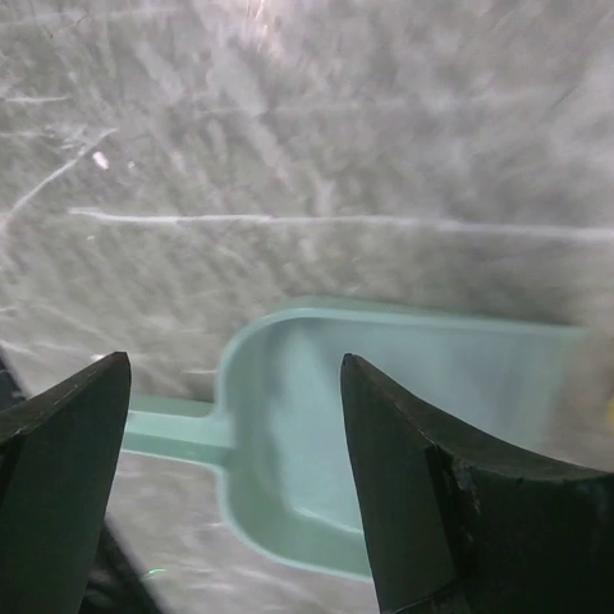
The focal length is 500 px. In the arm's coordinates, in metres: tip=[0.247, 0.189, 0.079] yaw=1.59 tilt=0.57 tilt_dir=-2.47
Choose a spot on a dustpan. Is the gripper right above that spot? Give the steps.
Dustpan: at (271, 438)
Spot straight below the gripper: (299, 285)
Offset right in the image ≈ -0.012 m
Offset up in the image ≈ -0.083 m
Image right, in the arm's axes = (cos(yaw), sin(yaw)) = (cos(1.59), sin(1.59)) = (-0.019, 1.000)
Image up, in the arm's axes = (-sin(yaw), cos(yaw)) = (-1.000, -0.019)
Move = offset right × image right + offset up × image up = -0.012 × (-0.019, 1.000) + (-0.083) × (-1.000, -0.019) = (0.083, -0.010) m
New position = tip + move = (0.247, 0.189) + (0.083, -0.010) = (0.330, 0.179) m
Length of the move = √(0.083² + (-0.010)²) = 0.084 m
Lined up (within 0.02 m)? 0.084 ≥ 0.02, so no
